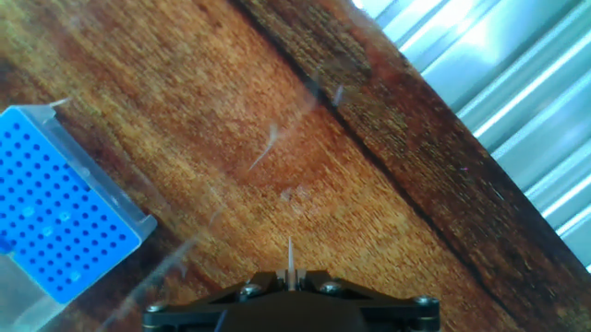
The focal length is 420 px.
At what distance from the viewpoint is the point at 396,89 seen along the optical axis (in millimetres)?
286

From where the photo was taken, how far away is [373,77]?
0.285 metres

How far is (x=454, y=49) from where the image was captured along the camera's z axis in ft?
0.914

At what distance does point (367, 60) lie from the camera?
0.283 m

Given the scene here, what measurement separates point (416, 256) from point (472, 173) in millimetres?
74

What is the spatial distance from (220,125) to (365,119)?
0.104 metres

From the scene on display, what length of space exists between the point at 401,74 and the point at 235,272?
0.637ft

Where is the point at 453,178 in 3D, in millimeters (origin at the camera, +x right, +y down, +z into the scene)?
(111, 12, 298)

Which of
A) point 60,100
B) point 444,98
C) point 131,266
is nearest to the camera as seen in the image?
point 444,98

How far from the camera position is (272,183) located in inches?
12.15

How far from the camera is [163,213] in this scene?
0.321m

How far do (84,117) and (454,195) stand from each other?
0.904 feet

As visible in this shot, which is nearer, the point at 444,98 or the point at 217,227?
the point at 444,98

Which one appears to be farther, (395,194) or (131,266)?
(131,266)

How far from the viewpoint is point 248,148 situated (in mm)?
304

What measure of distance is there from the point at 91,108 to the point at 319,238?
193mm

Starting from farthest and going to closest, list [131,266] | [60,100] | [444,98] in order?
[131,266], [60,100], [444,98]

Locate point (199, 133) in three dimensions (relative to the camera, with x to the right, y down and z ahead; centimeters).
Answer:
(-7.2, -2.1, 30.4)

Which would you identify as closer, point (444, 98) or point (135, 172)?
point (444, 98)

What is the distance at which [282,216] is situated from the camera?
1.032 feet

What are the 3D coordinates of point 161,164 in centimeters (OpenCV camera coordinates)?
(-10.3, 0.2, 31.2)

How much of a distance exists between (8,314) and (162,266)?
14.3cm

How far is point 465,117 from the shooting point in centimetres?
28.8
